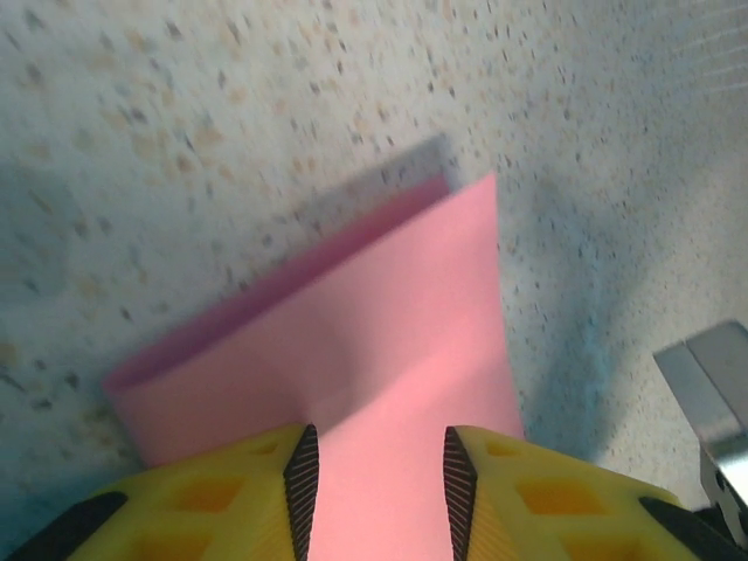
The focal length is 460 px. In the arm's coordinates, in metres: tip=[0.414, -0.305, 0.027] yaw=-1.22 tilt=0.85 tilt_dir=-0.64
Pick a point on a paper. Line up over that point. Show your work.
Paper: pixel (386, 329)
Spot straight below the gripper: (337, 427)
Error right in the image ≈ 0.014 m
Error up in the image ≈ 0.021 m
Image right, in the arm's axes = (cos(yaw), sin(yaw)) = (cos(-1.22), sin(-1.22)) = (0.344, -0.939)
Image up, in the arm's axes = (-sin(yaw), cos(yaw)) = (0.939, 0.344)
Move = error right × image right + error up × image up = 0.014 × (0.344, -0.939) + 0.021 × (0.939, 0.344) = (0.025, -0.006) m
Target = tip + move = (0.414, -0.305) + (0.025, -0.006) = (0.439, -0.311) m
Distance to move = √(0.025² + (-0.006)²) = 0.026 m
Already lined up (within 0.02 m)? 0.026 ≥ 0.02, so no
